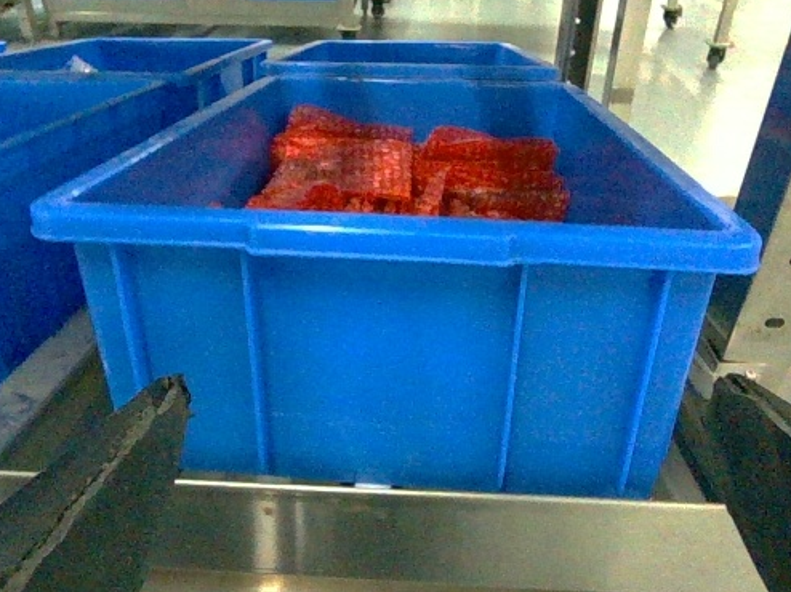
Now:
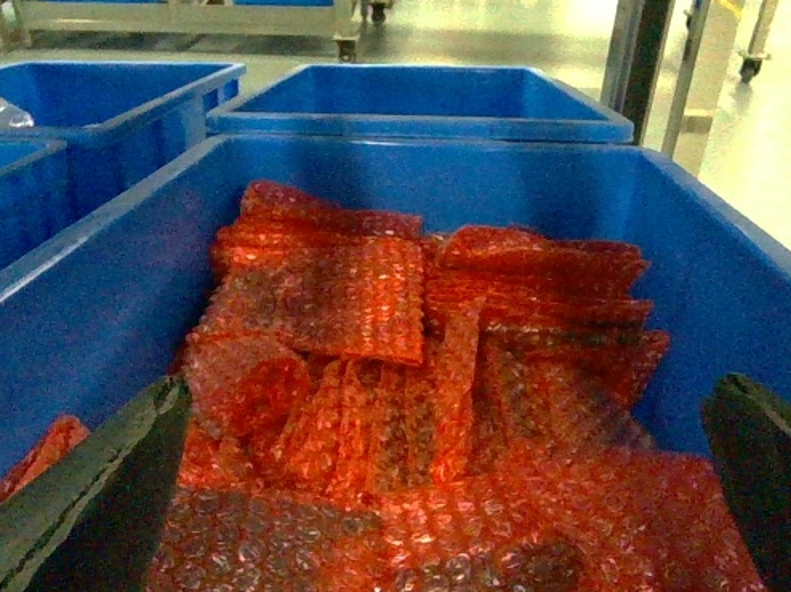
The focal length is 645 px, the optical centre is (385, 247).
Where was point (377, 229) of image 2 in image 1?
[381, 136]
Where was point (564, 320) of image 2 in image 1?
[503, 184]
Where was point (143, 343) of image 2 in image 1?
[237, 190]
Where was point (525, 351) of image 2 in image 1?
[477, 204]
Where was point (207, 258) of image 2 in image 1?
[266, 154]
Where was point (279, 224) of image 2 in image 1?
[315, 132]
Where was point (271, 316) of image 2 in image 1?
[314, 179]
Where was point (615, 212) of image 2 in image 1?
[546, 128]
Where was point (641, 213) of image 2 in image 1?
[561, 125]
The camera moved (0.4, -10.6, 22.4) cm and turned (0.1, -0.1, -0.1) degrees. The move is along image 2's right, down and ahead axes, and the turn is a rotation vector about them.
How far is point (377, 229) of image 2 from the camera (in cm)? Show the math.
Same point in image 1: (381, 136)
Lens distortion: small
Corrected for the turn = (381, 136) rotated by (-0.1, 0.1, 0.1) degrees = (382, 137)
Parallax in y = 137 - 229 = -92 px
Pixels from centre = 137 - 247 = -110 px
Depth = (focal length · move down - pixels from centre · move ahead) / parallax = (645 · (-10.6) - (-110) · 22.4) / (-92) = (-6837 - (-2464)) / (-92) = -4373 / (-92) = 47.5 cm
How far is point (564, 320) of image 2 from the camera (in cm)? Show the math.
Same point in image 1: (503, 184)
Lens distortion: small
Corrected for the turn = (503, 184) rotated by (-0.1, 0.1, 0.1) degrees = (504, 185)
Parallax in y = 185 - 320 = -135 px
Pixels from centre = 185 - 247 = -62 px
Depth = (focal length · move down - pixels from centre · move ahead) / parallax = (645 · (-10.6) - (-62) · 22.4) / (-135) = (-6837 - (-1388.8)) / (-135) = -5448.2 / (-135) = 40.4 cm
